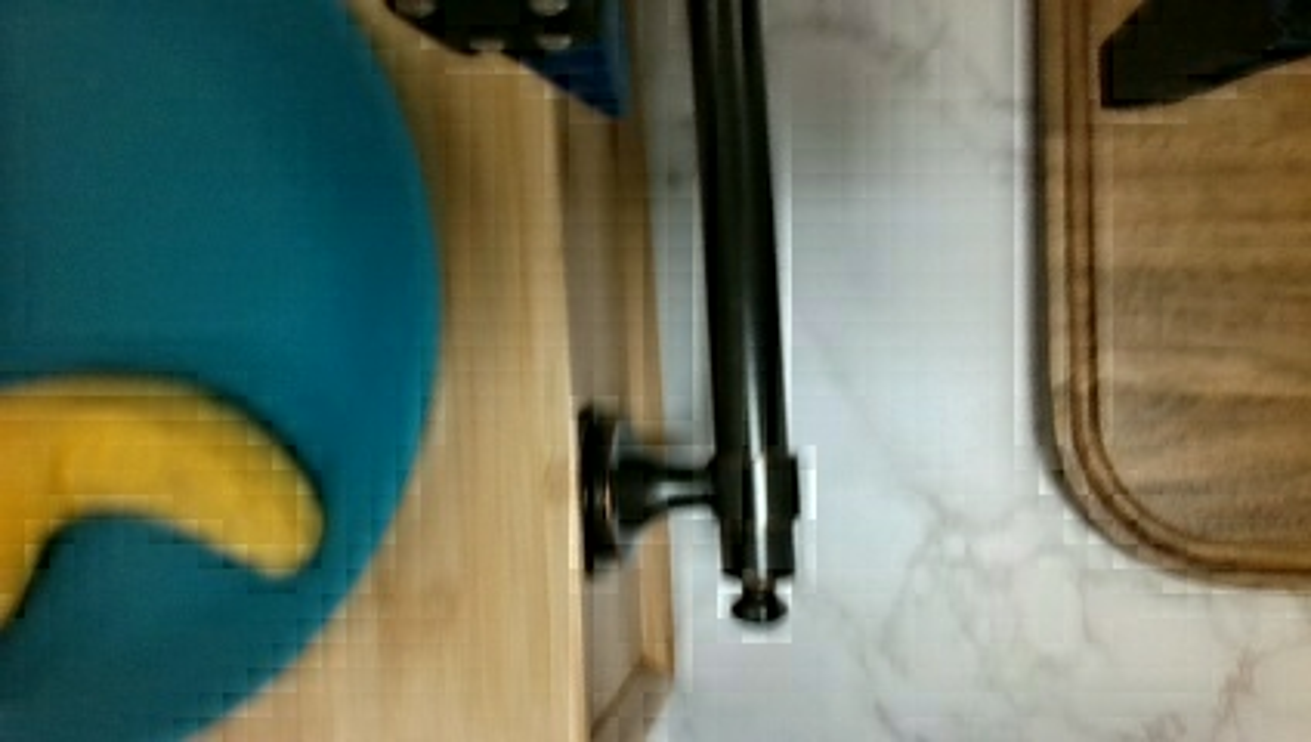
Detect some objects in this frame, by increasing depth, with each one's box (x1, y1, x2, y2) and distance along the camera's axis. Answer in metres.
- yellow banana: [0, 377, 322, 625]; 0.215 m
- wooden cabinet: [210, 0, 674, 742]; 0.234 m
- blue plate: [0, 0, 436, 742]; 0.240 m
- brown wooden cutting board: [1039, 0, 1311, 584]; 0.313 m

